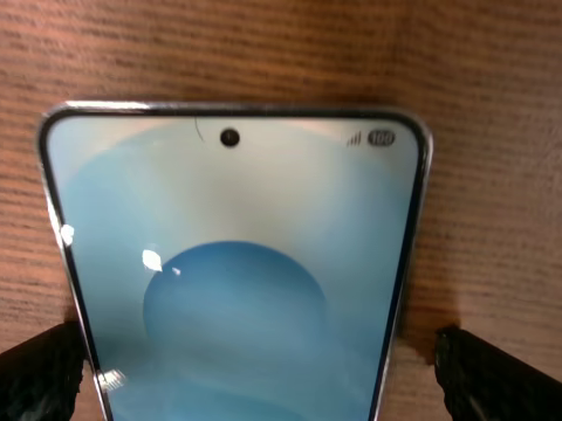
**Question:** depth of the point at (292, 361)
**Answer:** 3.6 inches

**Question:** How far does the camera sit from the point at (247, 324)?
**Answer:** 3.4 inches

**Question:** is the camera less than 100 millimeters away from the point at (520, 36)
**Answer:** yes

